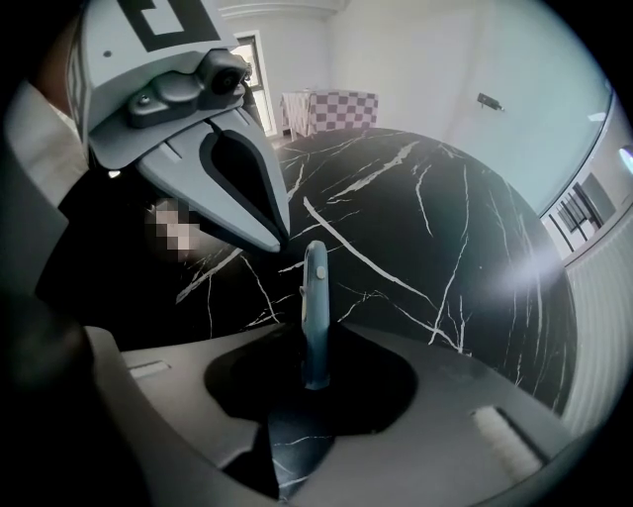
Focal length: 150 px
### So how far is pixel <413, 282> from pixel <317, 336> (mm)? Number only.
101

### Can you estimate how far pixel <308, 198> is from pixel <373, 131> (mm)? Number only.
367

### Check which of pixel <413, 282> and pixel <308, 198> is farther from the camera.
pixel <308, 198>

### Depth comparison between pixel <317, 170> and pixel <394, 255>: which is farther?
pixel <317, 170>

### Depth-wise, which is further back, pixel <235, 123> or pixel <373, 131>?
pixel <373, 131>

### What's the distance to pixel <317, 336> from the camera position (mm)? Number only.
96

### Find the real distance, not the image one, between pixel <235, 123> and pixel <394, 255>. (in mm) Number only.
180

